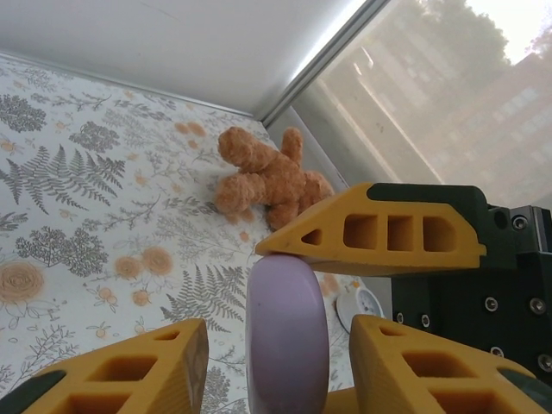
> Estimate the extra distance from the camera to the surface at (222, 295) compared with the lilac charging case at (287, 336).
Depth difference is 15.2 inches.
> Is it the surface at (292, 315) or the surface at (273, 83) that's farther from the camera?
That would be the surface at (273, 83).
> How far is the surface at (61, 198) from where the picture was taken?
It's about 15.2 inches away.
> how far is the lilac charging case at (287, 336) from the surface at (231, 105) in real life
34.2 inches
> Guess how far the surface at (426, 336) is from the lens.
The depth is 2.9 inches.
